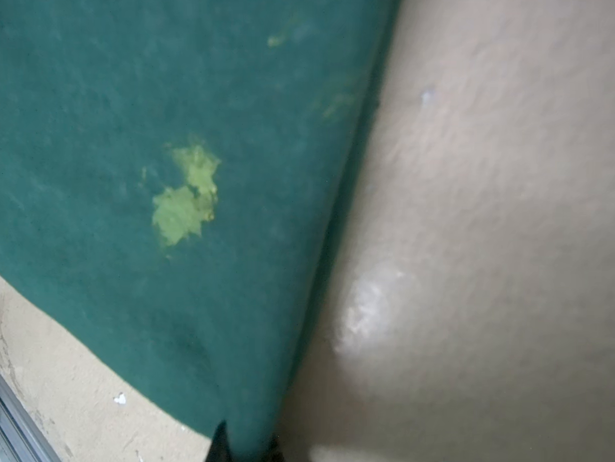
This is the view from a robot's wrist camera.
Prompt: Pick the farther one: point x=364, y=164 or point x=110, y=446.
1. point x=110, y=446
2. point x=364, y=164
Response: 1.

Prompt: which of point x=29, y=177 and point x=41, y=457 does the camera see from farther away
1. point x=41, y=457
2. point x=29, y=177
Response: 1.

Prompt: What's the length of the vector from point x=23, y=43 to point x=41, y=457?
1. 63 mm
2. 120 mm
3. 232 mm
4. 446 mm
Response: 3.

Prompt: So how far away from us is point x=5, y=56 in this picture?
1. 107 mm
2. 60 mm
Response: 1.

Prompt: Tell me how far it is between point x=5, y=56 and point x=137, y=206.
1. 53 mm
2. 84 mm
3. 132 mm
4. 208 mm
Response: 2.

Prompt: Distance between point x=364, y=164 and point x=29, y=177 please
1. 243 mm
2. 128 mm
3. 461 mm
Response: 2.

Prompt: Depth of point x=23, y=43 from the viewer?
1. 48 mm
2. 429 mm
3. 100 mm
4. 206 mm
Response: 3.

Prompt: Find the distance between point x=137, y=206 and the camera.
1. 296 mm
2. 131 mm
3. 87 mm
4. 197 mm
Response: 3.

